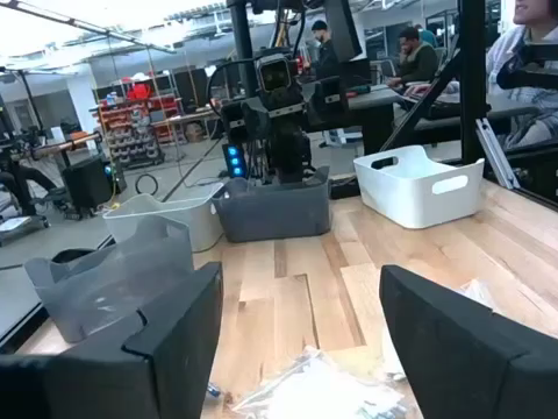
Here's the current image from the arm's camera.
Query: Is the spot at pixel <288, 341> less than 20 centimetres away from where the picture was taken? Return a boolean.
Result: False
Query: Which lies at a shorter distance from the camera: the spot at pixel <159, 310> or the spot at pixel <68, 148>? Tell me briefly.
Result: Closer: the spot at pixel <159, 310>
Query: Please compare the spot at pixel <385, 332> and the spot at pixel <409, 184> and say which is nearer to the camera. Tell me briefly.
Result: The spot at pixel <385, 332> is closer to the camera.
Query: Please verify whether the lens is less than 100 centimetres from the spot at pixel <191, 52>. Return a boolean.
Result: False
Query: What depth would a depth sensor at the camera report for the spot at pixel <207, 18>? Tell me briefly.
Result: 355.6 centimetres.
